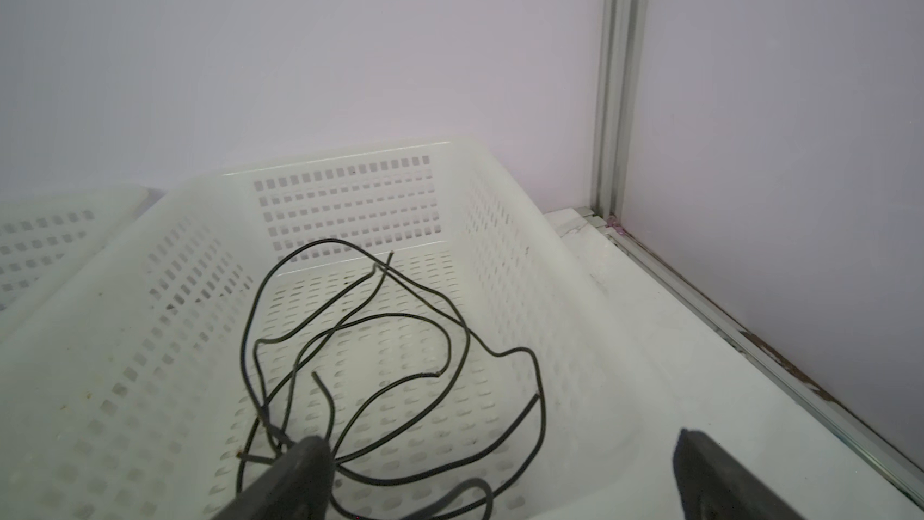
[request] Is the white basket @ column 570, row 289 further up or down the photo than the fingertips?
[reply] Up.
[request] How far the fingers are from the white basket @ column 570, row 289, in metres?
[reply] Around 0.096 m.
